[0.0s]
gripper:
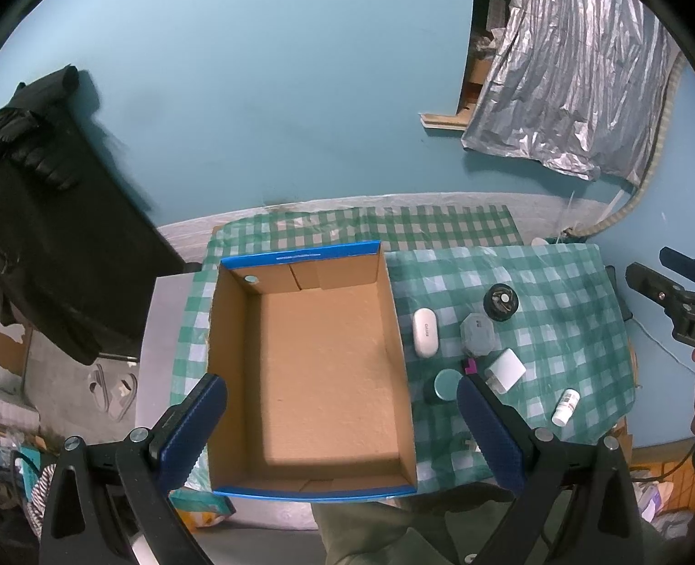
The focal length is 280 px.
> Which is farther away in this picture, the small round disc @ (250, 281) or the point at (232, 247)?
The point at (232, 247)
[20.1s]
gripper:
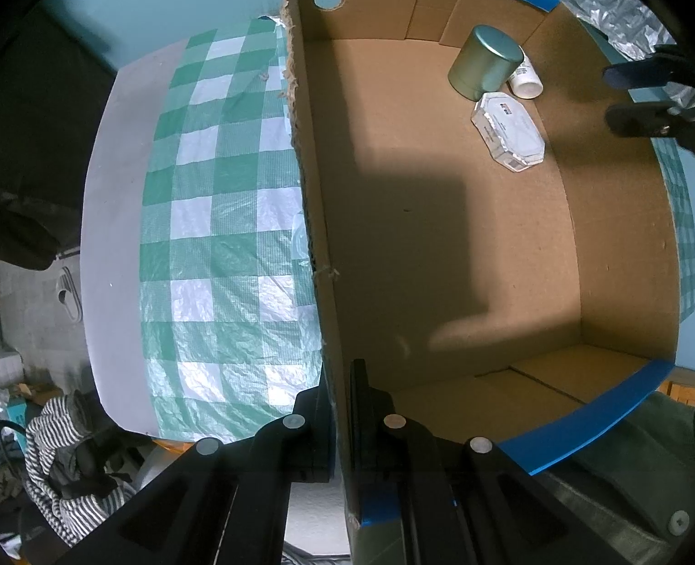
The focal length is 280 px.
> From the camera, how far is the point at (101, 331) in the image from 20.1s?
17.0 centimeters
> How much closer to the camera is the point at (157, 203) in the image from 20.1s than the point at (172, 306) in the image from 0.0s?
28.1 centimeters
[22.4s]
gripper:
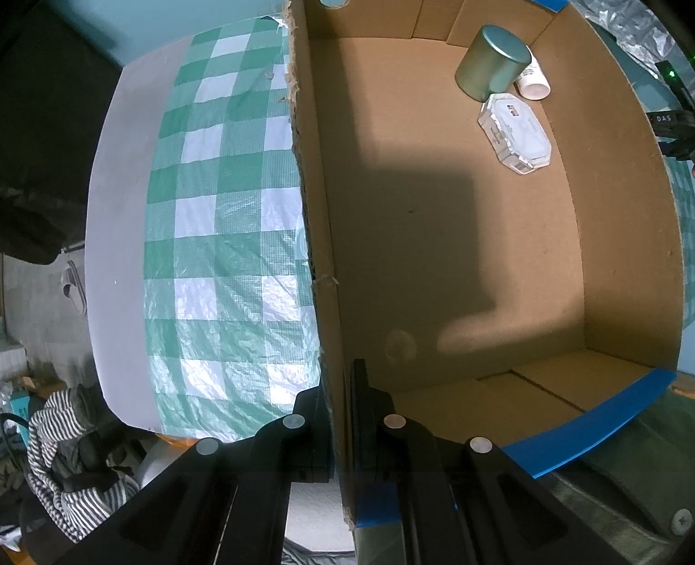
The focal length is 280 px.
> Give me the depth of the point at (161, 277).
17.6 centimeters
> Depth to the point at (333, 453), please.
7.2 centimeters
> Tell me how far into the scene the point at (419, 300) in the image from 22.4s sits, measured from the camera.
17.9 centimeters
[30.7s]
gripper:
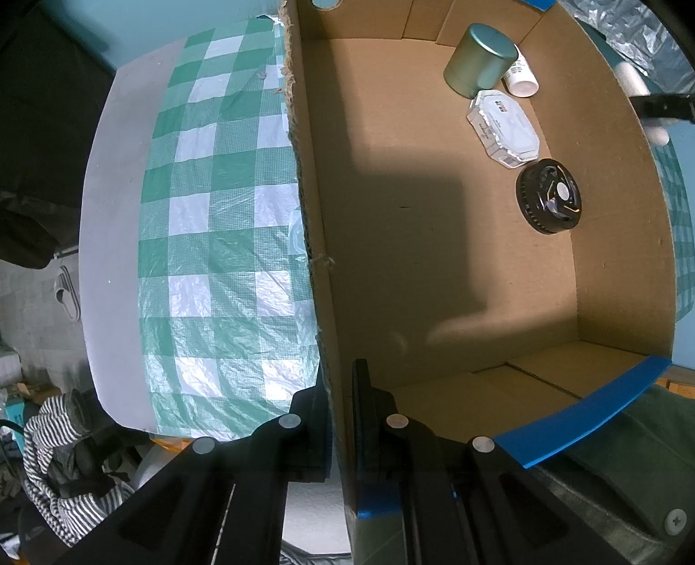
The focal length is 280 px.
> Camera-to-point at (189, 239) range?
17.6 centimeters
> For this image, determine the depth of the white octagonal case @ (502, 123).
16.7 centimeters
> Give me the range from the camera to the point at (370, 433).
7.5 centimeters
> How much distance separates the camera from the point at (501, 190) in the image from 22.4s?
18.1 centimeters
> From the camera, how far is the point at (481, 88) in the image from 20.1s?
16.6 centimeters
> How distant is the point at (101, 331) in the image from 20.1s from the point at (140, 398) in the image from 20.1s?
6.9 centimeters
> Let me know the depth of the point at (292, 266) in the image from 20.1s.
17.8 centimeters
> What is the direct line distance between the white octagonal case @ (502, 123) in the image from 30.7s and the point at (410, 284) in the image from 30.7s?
14.8 centimeters
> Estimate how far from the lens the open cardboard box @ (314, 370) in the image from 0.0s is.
39.3 centimeters
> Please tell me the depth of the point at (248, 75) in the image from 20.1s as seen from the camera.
17.8 centimeters
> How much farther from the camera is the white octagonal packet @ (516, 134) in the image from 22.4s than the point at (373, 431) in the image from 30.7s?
8.5 centimeters
